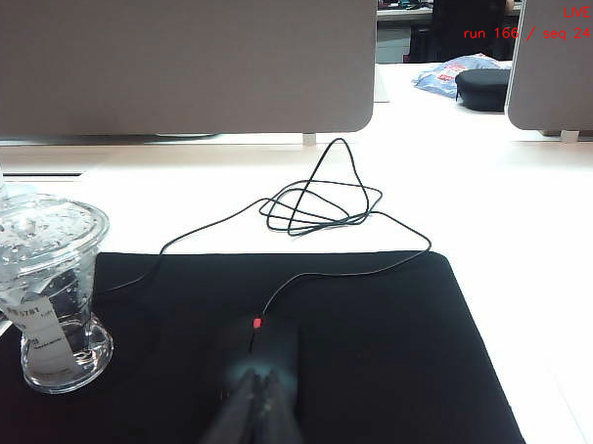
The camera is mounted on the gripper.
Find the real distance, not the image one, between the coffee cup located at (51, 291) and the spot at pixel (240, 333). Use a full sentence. distance from the coffee cup located at (51, 291) to the spot at pixel (240, 333) is roughly 116 millimetres
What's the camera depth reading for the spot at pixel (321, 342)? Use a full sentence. Along the camera's viewing axis, the spot at pixel (321, 342) is 323 millimetres out.
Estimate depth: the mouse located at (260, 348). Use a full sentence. The range from the camera to the mouse located at (260, 348) is 281 millimetres.
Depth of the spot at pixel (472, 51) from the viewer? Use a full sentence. Along the camera's viewing axis, the spot at pixel (472, 51) is 3164 millimetres out.
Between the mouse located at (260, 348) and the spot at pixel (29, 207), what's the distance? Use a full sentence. Measured point to point, the mouse located at (260, 348) and the spot at pixel (29, 207) are 174 millimetres apart.
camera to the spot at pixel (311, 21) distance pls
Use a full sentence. From where the picture was taken, the spot at pixel (311, 21) is about 624 millimetres away.
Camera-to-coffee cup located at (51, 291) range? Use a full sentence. In this image, the depth of the coffee cup located at (51, 291) is roughly 251 millimetres.
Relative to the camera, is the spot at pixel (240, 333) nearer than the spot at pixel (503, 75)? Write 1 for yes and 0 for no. 1
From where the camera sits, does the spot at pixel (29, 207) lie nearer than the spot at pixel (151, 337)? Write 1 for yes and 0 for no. 1
